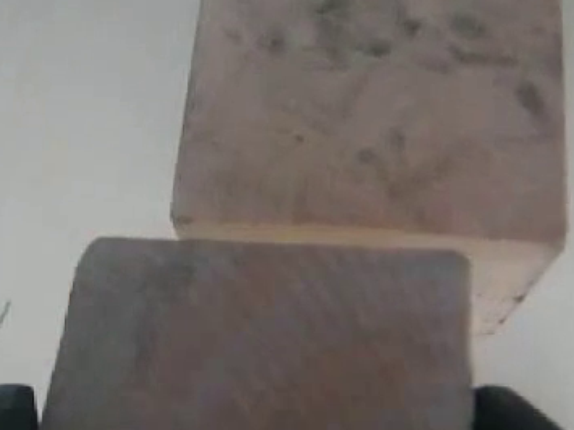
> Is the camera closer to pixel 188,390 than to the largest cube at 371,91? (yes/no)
yes
